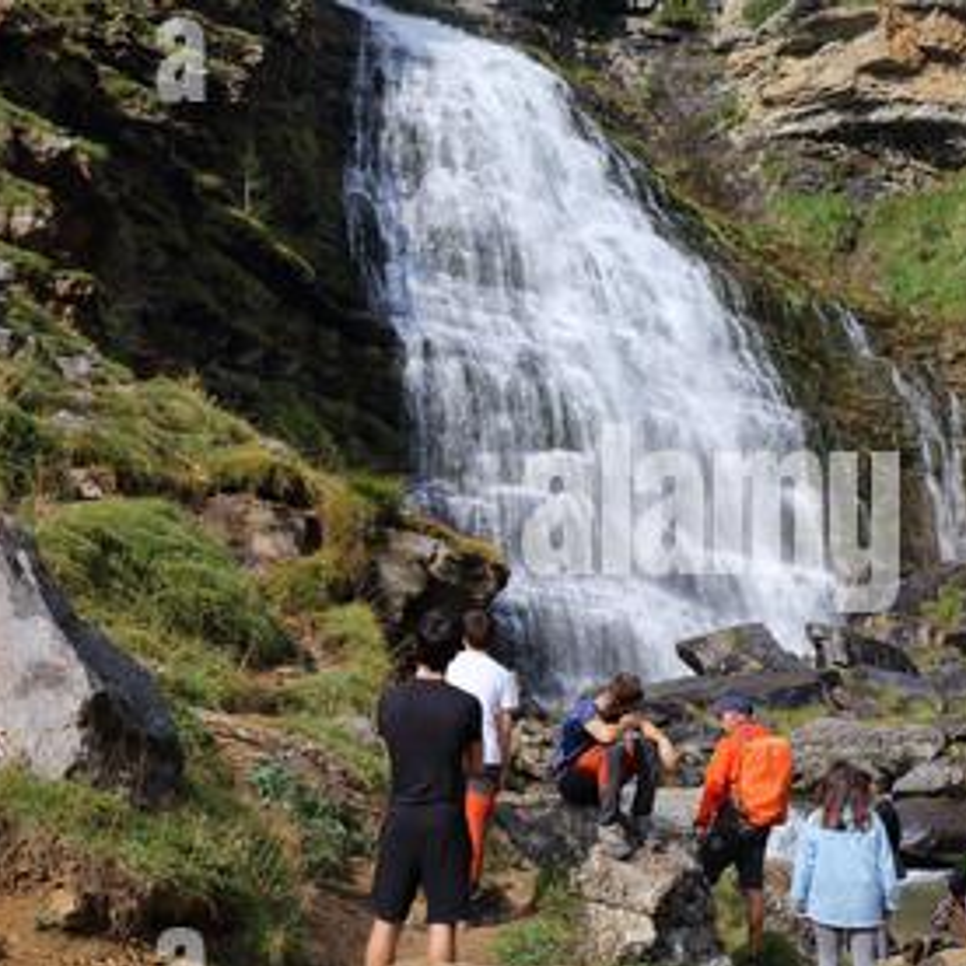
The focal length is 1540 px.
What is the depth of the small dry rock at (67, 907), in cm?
674.6
